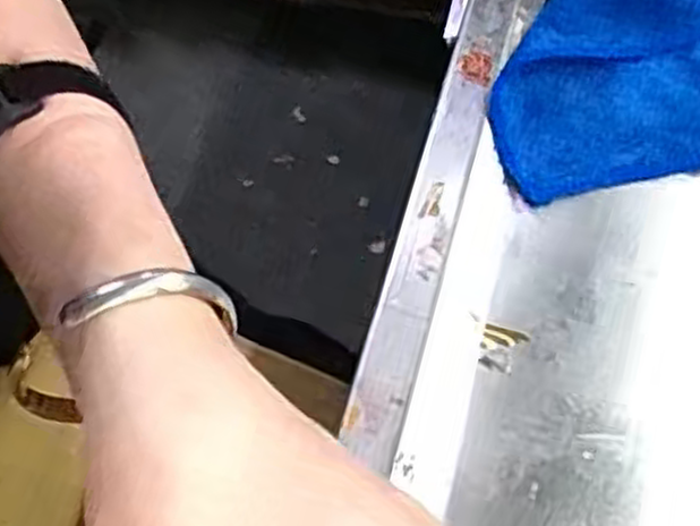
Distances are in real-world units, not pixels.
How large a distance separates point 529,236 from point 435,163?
0.173 feet

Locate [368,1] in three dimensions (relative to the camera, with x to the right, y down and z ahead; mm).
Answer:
(29, -390, 1238)

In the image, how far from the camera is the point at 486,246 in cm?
36.8

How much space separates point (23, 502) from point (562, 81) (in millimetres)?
298

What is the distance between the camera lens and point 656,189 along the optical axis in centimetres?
38.0

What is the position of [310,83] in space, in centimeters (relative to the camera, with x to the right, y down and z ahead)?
(-6.0, -28.2, 131.1)

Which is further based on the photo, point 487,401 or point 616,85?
point 616,85

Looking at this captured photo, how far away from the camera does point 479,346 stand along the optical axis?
349mm

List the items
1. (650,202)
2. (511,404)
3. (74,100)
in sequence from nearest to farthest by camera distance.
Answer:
(74,100) → (511,404) → (650,202)

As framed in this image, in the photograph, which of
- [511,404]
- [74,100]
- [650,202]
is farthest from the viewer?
[650,202]

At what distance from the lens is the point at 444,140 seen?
0.389m

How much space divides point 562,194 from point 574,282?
44mm

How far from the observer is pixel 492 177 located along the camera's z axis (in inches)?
15.18

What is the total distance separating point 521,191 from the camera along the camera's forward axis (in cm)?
37.9

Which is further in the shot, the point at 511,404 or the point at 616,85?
the point at 616,85

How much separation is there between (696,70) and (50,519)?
35.4 cm

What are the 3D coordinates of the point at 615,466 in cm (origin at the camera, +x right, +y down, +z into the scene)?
(9.7, 7.2, 32.8)

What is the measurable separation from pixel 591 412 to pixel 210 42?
1109 millimetres

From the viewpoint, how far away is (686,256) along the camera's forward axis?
0.366 meters

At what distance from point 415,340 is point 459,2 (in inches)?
19.76

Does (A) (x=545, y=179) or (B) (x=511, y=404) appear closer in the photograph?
(B) (x=511, y=404)

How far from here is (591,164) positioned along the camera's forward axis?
1.258ft

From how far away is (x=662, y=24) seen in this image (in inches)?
16.20
